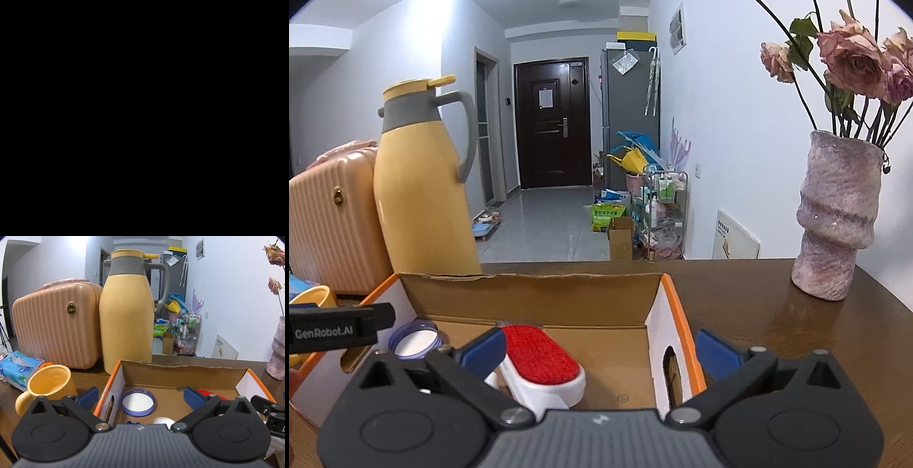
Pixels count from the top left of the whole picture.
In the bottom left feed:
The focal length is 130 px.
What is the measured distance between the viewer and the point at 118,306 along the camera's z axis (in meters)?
0.27

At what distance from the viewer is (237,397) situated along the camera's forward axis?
82 millimetres

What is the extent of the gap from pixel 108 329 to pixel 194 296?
2.16 meters

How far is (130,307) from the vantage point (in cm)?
27.2

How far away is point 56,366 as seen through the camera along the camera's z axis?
9.43 inches

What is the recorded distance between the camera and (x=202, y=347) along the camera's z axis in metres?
1.73

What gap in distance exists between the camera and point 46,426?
4.8cm

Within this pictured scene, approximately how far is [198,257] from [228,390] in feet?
7.25

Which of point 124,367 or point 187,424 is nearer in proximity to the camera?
point 187,424

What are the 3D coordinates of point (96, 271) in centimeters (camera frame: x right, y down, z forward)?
(-105.0, -192.3, 248.1)

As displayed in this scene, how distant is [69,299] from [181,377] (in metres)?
0.32

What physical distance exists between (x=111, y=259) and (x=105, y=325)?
0.535 ft

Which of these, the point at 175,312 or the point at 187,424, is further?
the point at 175,312

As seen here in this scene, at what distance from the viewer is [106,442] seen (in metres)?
0.05

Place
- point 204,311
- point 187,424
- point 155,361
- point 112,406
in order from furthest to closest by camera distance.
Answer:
point 204,311 > point 155,361 > point 112,406 > point 187,424

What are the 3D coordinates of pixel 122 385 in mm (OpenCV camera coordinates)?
(-43, 68, 288)

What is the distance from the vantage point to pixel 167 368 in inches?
11.31

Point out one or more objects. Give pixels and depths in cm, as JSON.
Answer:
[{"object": "white cap", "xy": [163, 420], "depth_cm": 23.0}, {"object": "blue-rimmed lid", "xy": [137, 402], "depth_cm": 26.4}, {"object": "pink ribbed case", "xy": [55, 329], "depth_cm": 28.6}, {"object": "open cardboard box", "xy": [178, 376], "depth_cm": 29.3}, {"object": "yellow mug", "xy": [50, 385], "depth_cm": 23.7}, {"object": "tall yellow thermos jug", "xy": [126, 316], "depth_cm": 27.9}]
